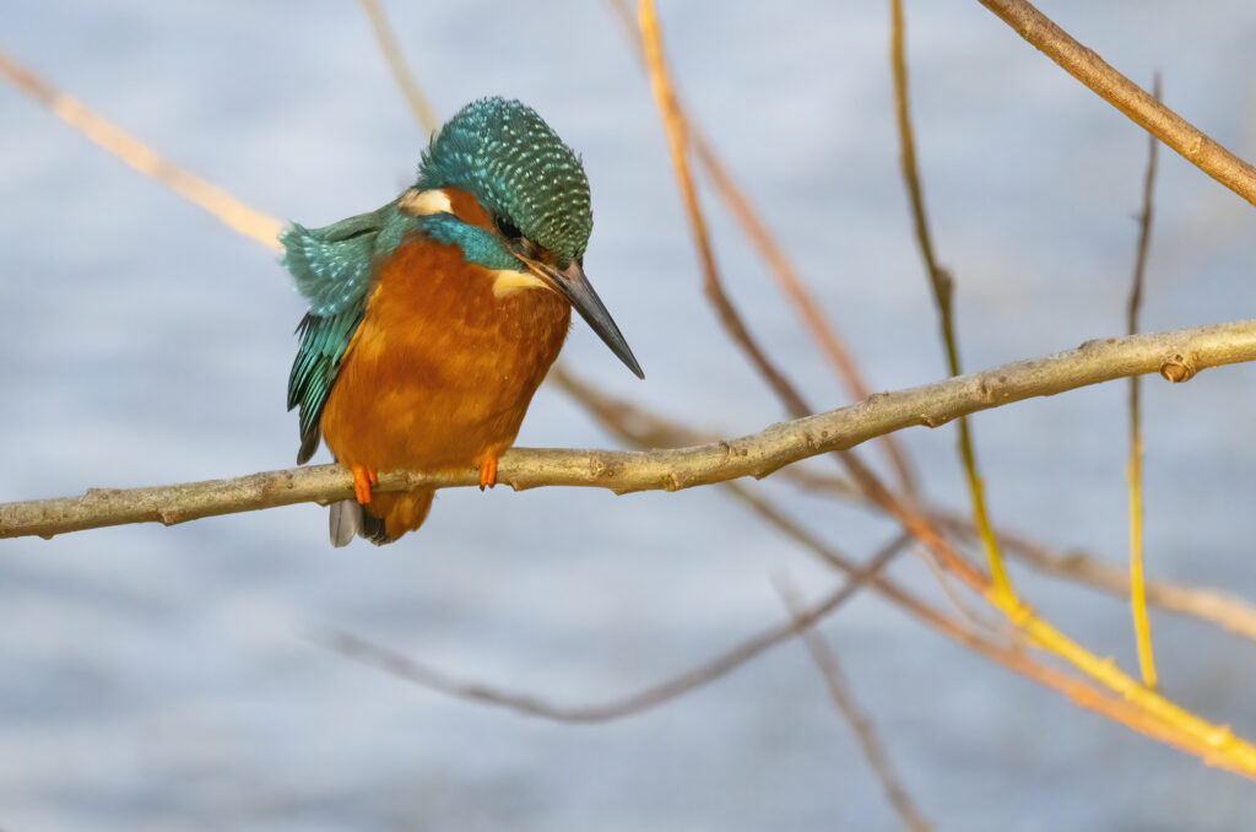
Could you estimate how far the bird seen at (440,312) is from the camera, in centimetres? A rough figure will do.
Around 52 cm.
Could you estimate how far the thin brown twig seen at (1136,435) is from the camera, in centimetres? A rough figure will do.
Around 46 cm.
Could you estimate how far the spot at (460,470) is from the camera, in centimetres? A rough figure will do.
Around 53 cm.
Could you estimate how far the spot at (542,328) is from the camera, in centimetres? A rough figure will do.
Around 53 cm.
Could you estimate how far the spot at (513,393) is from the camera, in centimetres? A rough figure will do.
Around 53 cm.
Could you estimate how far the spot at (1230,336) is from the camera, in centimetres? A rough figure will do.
Around 40 cm.
